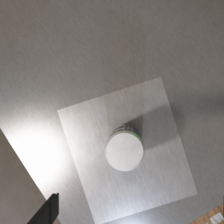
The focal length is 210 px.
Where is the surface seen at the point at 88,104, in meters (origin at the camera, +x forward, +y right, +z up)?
(0.492, -0.055, 0.017)

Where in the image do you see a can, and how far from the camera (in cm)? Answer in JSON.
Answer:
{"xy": [124, 148], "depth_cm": 37.8}

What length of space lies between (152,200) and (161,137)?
0.486ft

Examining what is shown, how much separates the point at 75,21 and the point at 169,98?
27.4 centimetres

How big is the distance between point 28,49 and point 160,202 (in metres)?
0.465

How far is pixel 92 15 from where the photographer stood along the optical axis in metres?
0.484

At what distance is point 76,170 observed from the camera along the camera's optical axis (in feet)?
1.643

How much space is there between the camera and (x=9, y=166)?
0.912 metres

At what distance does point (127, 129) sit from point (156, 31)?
0.238 m

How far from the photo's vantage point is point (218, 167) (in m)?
0.474

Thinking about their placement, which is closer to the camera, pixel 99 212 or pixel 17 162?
pixel 99 212

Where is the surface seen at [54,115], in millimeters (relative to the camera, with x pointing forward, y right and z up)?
(500, -133, -8)

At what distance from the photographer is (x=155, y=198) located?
1.600ft

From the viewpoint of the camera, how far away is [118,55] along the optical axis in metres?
0.482

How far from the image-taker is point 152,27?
47.4 centimetres

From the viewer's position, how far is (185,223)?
48.5 cm

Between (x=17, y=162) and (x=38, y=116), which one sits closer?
(x=38, y=116)
